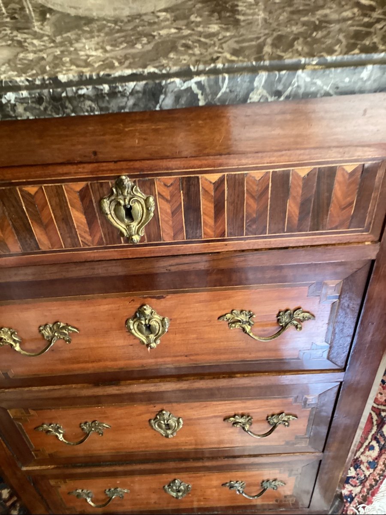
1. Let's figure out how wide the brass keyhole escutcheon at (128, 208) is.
I'd put it at 0.057 m.
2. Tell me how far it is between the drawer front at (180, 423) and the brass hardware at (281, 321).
0.245 m
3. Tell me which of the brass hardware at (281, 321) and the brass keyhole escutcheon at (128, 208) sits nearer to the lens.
Looks like the brass keyhole escutcheon.
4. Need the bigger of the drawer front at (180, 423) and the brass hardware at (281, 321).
The drawer front is bigger in reality.
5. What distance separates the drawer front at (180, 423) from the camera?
That's 1.008 m.
